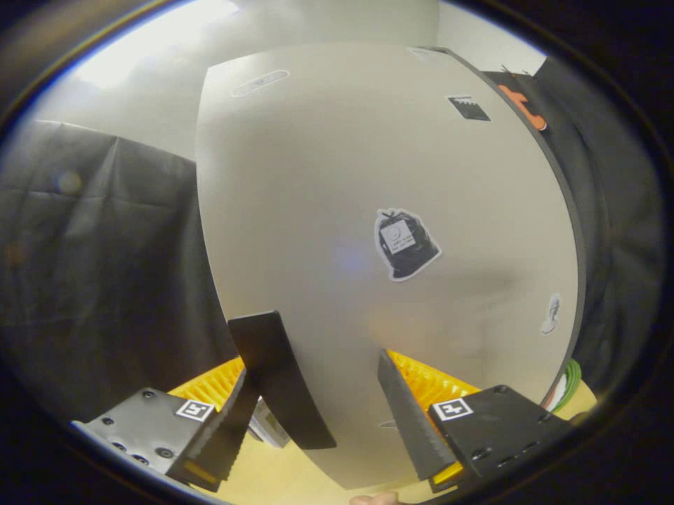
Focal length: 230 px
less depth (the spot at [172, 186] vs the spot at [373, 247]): the spot at [373, 247]
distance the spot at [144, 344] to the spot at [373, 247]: 25.7 inches
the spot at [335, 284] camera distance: 3.6 inches
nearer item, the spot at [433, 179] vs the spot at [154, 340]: the spot at [433, 179]
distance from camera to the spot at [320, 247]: 3.7 inches
